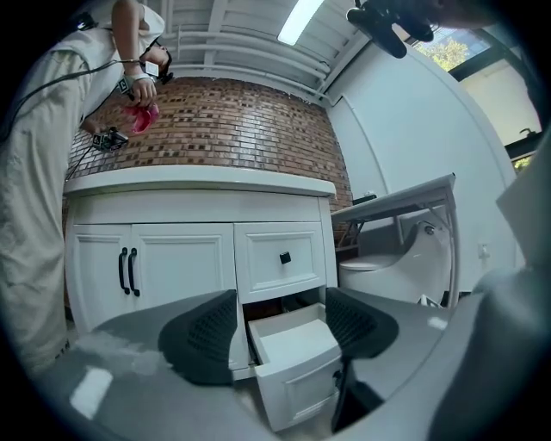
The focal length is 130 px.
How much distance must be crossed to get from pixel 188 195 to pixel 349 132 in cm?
161.3

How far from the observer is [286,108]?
1.14 meters

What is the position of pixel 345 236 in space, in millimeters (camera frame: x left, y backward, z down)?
(-488, -866, 105)

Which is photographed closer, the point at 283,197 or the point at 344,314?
the point at 344,314

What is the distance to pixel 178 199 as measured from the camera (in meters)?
0.29

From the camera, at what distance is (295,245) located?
15.40 inches

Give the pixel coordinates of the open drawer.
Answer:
[293,350]

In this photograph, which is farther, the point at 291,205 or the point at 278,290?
the point at 291,205

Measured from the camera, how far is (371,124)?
91.9 centimetres

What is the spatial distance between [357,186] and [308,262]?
1143 millimetres

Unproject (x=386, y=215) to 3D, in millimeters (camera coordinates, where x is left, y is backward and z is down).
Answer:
(-718, -714, -41)

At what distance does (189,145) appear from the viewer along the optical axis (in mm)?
752

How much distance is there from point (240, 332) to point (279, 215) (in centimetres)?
35.0

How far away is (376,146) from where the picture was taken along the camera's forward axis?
0.92 meters

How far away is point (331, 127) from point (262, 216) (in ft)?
5.51

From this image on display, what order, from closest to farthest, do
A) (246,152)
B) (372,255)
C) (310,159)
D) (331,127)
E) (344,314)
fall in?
(344,314) → (372,255) → (246,152) → (310,159) → (331,127)

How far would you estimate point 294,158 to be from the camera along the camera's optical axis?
3.382 feet

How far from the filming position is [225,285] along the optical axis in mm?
299
